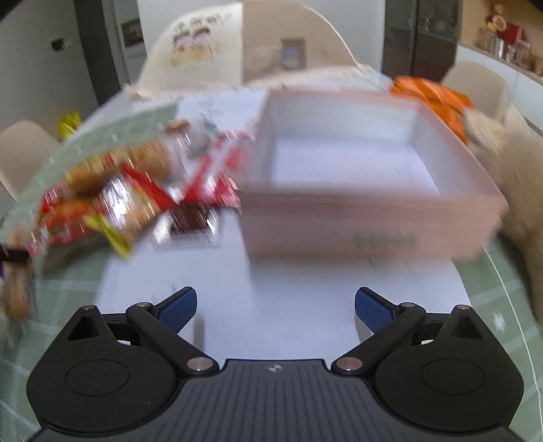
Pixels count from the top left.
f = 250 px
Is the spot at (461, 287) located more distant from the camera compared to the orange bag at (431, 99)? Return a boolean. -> False
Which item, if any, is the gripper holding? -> The gripper isn't holding anything, as there is only empty space between its fingertips.
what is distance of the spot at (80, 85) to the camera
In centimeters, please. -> 184.8 centimetres
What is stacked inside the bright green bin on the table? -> The bin on the table is not green but a pale, whitish colour, and no stack can be seen in it.
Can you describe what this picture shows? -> A two-fingered black gripper reaches over a pale table that has a large open bin and a scattering of colourful packets on it, with chairs in the background.
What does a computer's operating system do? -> It manages the hardware and lets other programs run.
